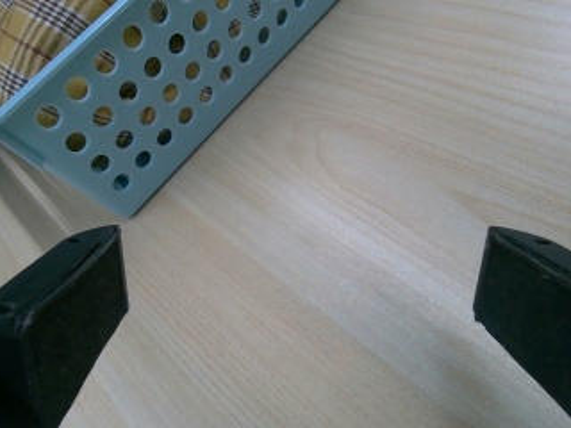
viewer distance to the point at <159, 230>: 0.189 m
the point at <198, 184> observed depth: 0.196 m
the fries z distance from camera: can't see any fries
